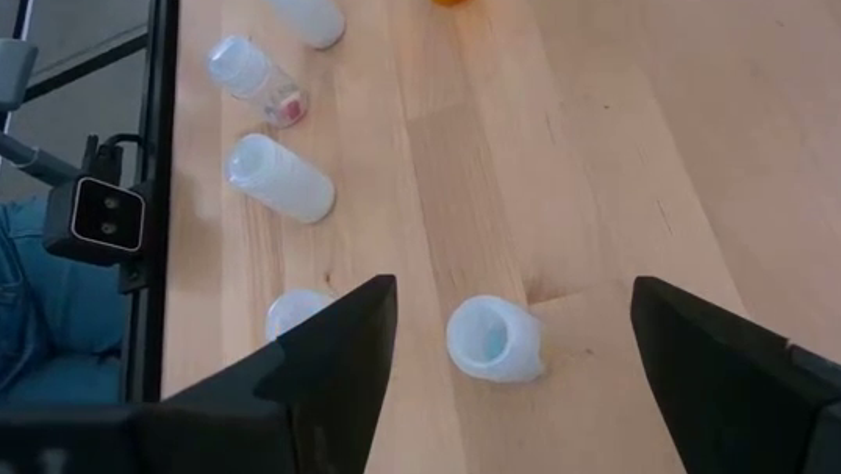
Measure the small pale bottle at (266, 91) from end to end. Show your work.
Real size: about 6.6 cm
Opposite edges: (215, 45), (297, 119)
Size in pixels = sqrt((297 - 215)^2 + (119 - 45)^2) = 110 px
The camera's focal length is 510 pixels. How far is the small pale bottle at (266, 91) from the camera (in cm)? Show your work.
Distance = focal length * real size / size in pixels = 510 * 6.6 / 110 = 30.6 cm
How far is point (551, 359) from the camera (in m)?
0.245
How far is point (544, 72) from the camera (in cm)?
29.9
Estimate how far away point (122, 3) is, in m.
2.005
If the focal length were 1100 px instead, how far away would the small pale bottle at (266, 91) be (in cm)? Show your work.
Distance = focal length * real size / size in pixels = 1100 * 6.6 / 110 = 66.0 cm
